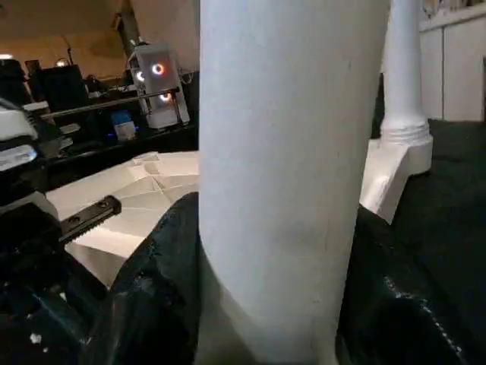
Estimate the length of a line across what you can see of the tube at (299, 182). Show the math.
Real size ≈ 3.7 cm
Opposite edges: (201, 181), (361, 183)
Size in the image = √((361 − 201)² + (183 − 181)²) = 160 px
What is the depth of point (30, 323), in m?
0.162
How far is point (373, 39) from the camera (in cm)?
5.7
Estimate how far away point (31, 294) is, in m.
0.166
